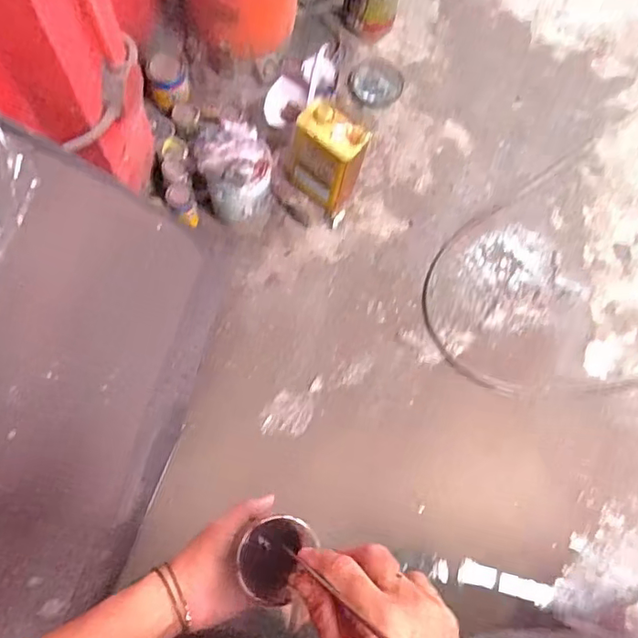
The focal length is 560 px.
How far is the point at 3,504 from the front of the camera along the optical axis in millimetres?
1041

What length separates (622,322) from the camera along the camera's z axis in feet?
4.90

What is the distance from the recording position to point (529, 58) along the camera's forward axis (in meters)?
1.68

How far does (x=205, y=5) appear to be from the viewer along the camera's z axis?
150.3 centimetres

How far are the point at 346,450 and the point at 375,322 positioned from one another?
13.58 inches

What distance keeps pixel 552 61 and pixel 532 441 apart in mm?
1046

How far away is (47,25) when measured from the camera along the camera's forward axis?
0.90 m

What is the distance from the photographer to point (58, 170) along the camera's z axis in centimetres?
99.5

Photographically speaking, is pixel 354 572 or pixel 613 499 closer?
pixel 354 572

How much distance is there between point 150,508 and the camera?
1302mm

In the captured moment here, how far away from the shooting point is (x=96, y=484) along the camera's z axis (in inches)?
47.71

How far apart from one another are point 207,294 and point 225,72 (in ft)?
2.01

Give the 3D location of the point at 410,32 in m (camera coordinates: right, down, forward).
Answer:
(0.250, -0.785, 1.679)

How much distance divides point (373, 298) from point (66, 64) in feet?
2.84

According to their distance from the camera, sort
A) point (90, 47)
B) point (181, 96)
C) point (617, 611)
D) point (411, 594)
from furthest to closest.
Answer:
point (181, 96)
point (617, 611)
point (90, 47)
point (411, 594)

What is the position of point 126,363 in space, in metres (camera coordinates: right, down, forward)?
(-0.438, 0.103, 1.243)

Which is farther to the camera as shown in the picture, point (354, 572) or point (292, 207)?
point (292, 207)

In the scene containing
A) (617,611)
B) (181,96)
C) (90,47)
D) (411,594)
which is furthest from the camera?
(181,96)

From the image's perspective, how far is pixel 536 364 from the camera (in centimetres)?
147.1

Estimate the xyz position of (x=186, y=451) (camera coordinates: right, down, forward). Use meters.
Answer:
(-0.333, 0.336, 1.356)

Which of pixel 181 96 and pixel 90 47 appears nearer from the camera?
pixel 90 47

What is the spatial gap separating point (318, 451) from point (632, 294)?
90.7cm

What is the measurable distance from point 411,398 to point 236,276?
22.08 inches
